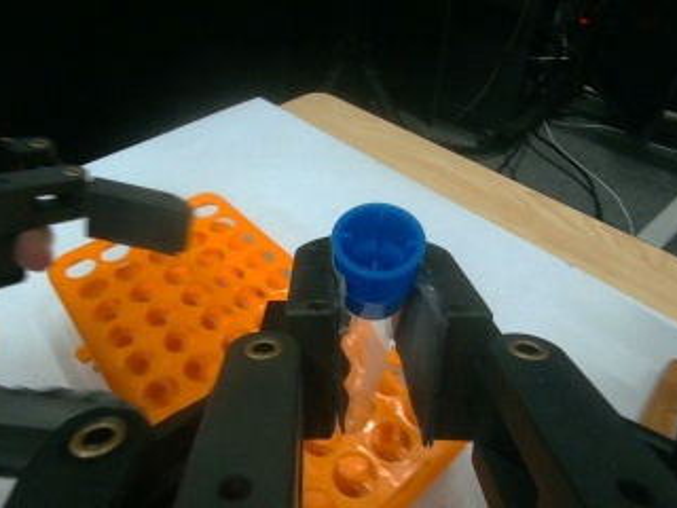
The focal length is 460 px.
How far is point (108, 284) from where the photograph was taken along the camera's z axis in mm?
268

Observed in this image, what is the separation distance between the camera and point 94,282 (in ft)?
0.887

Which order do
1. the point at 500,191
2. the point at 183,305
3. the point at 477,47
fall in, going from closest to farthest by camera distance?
1. the point at 183,305
2. the point at 500,191
3. the point at 477,47

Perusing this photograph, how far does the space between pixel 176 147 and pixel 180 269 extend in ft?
0.780

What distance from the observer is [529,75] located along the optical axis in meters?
1.537

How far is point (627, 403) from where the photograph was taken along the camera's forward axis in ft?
0.886

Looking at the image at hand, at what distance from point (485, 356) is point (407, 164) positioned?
17.04 inches

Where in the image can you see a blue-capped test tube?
[377,263]

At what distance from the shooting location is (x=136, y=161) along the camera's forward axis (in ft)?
1.483

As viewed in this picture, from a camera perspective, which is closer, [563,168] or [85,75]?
[85,75]

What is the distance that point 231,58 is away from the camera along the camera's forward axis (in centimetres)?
119.9

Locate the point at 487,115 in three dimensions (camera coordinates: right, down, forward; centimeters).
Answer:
(48.9, -45.6, 152.6)

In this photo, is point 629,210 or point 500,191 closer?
point 500,191

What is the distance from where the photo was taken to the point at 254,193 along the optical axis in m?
0.416

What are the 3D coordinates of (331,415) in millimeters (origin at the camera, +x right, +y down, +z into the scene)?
(-1, 29, 83)

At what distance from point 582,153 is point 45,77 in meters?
1.629

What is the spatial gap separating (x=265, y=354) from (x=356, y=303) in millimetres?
23

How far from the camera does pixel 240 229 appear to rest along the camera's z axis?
307 millimetres
